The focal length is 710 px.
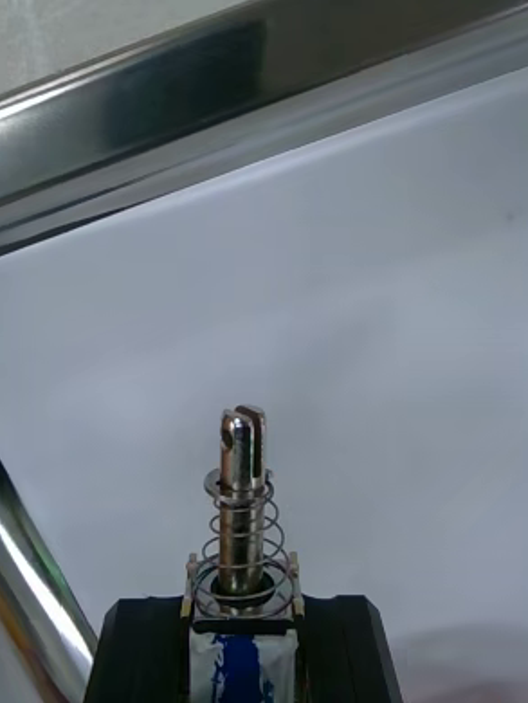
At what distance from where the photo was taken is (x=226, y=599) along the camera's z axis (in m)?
0.100

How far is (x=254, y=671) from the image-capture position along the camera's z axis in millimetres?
96

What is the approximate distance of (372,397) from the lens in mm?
135

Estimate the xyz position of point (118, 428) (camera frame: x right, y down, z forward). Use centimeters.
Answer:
(-2.7, 1.4, 13.1)

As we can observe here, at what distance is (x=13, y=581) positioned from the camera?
0.454 feet

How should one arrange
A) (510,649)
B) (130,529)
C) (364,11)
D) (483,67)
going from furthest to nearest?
(510,649) → (130,529) → (483,67) → (364,11)

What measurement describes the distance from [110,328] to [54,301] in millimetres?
11

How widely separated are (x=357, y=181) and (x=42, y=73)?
0.055 meters

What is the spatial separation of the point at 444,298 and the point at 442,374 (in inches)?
0.59

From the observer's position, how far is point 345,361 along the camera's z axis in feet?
0.431

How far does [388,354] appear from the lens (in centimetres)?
13.2

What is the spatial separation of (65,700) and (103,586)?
0.088 feet

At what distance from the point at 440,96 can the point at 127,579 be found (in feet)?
0.354

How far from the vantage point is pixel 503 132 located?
0.119 m

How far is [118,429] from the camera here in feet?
0.430

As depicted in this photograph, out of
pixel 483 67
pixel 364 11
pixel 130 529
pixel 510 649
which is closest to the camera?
pixel 364 11

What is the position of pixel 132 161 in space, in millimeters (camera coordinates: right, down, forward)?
(-17, -24, 89)

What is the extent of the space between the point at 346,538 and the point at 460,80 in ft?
0.293

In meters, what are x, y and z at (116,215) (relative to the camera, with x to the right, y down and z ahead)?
(-0.025, -0.023, 0.116)

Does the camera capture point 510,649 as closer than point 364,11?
No

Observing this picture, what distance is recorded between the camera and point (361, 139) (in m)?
0.117

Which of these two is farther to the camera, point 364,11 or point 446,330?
point 446,330
